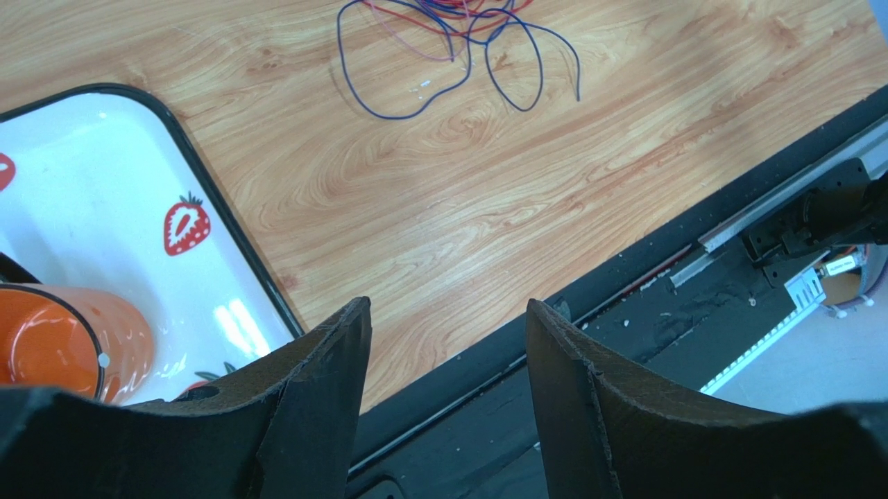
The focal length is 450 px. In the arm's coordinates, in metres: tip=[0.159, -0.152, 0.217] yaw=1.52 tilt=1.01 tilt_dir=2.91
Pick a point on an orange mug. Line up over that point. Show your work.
Orange mug: pixel (78, 317)
Spot straight below the gripper: (374, 304)
Gap right in the picture ~ -0.156 m
Gap up in the picture ~ -0.007 m
Picture right, in the arm's axes = (cos(yaw), sin(yaw)) = (cos(1.52), sin(1.52)) = (0.051, 0.999)
Picture up, in the arm's axes = (-sin(yaw), cos(yaw)) = (-0.999, 0.051)
Move = gap right * picture right + gap up * picture up = -0.156 * (0.051, 0.999) + (-0.007) * (-0.999, 0.051) = (-0.001, -0.156) m
Goal = tip + move = (0.159, -0.152) + (-0.001, -0.156) = (0.158, -0.308) m
Distance to move = sqrt((-0.001)**2 + (-0.156)**2) = 0.156 m
Lined up already (within 0.02 m)? 0.156 >= 0.02, so no
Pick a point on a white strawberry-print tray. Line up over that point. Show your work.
White strawberry-print tray: pixel (118, 226)
Spot straight below the gripper: (374, 304)
Gap right in the picture ~ -0.175 m
Gap up in the picture ~ 0.051 m
Picture right, in the arm's axes = (cos(yaw), sin(yaw)) = (cos(1.52), sin(1.52)) = (0.051, 0.999)
Picture up, in the arm's axes = (-sin(yaw), cos(yaw)) = (-0.999, 0.051)
Move = gap right * picture right + gap up * picture up = -0.175 * (0.051, 0.999) + 0.051 * (-0.999, 0.051) = (-0.060, -0.172) m
Goal = tip + move = (0.159, -0.152) + (-0.060, -0.172) = (0.099, -0.324) m
Distance to move = sqrt((-0.060)**2 + (-0.172)**2) = 0.182 m
Lined up already (within 0.02 m)? 0.182 >= 0.02, so no
